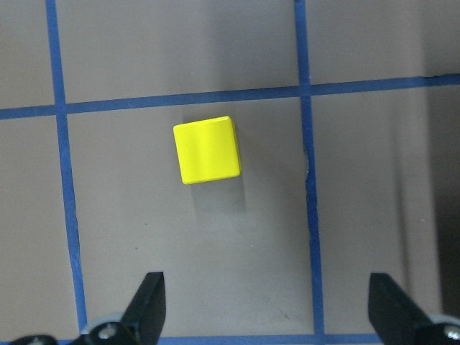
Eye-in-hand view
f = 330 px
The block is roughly five centimetres across.
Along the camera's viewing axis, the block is twenty-seven centimetres out.
